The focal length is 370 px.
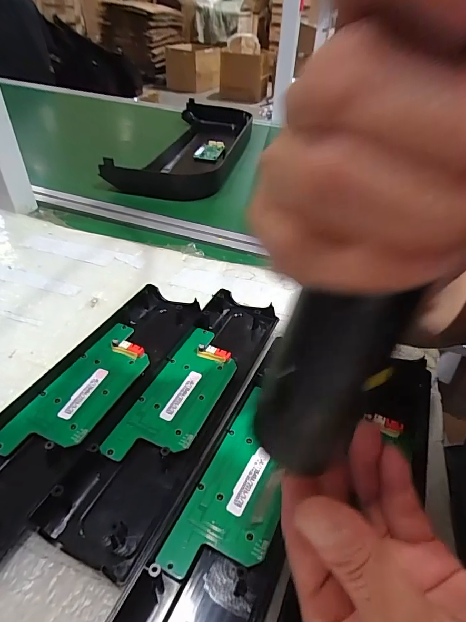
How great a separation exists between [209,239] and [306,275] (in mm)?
405

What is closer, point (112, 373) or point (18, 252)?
point (112, 373)

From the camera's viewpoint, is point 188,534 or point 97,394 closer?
point 188,534

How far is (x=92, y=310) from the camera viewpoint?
374 millimetres

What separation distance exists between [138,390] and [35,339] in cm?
12.1

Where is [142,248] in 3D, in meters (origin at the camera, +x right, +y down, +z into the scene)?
(-0.114, -0.079, 0.466)

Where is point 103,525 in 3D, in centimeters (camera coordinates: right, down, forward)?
(-7.8, 13.0, 22.1)

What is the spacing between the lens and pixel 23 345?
1.093ft

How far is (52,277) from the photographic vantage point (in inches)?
16.18

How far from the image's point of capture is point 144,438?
0.852 feet

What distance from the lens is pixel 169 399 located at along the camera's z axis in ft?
0.935

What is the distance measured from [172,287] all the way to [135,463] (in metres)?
0.207

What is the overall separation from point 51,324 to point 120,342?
86 mm

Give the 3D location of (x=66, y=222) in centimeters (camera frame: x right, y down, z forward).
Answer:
(-23.8, -12.6, 52.8)

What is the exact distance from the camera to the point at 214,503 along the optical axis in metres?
0.228

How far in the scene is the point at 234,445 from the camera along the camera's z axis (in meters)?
0.258

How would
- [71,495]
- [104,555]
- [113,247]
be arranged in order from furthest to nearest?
[113,247] > [71,495] > [104,555]

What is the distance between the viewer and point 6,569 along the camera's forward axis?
0.675 ft

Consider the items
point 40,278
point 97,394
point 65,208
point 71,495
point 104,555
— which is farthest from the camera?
point 65,208

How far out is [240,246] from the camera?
50.3 centimetres

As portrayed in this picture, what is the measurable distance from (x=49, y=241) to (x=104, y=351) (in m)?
0.228

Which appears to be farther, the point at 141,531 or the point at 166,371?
the point at 166,371

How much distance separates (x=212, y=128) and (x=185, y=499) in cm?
94.0
